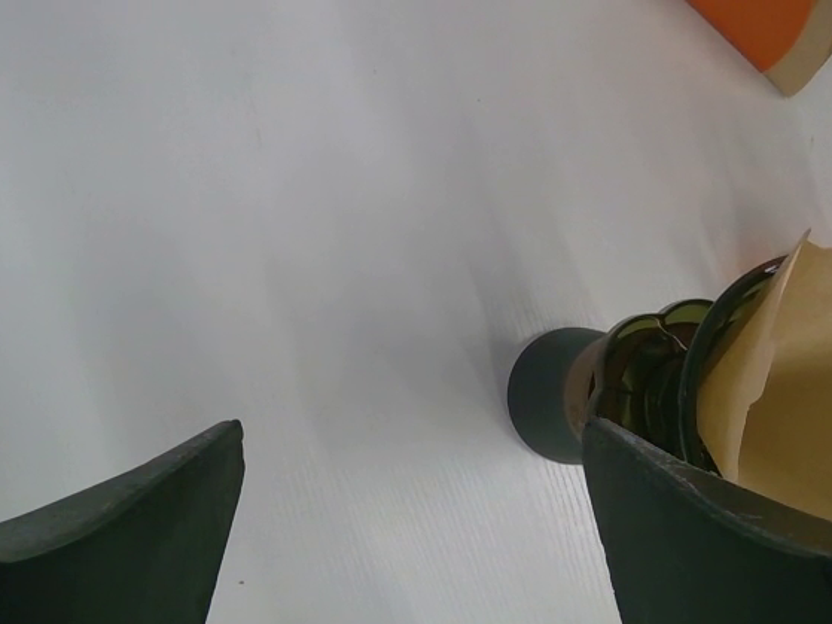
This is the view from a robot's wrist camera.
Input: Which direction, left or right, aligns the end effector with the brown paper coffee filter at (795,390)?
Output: For the brown paper coffee filter at (795,390), it's right.
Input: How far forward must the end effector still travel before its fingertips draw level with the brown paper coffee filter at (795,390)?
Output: 4.3 cm or so.
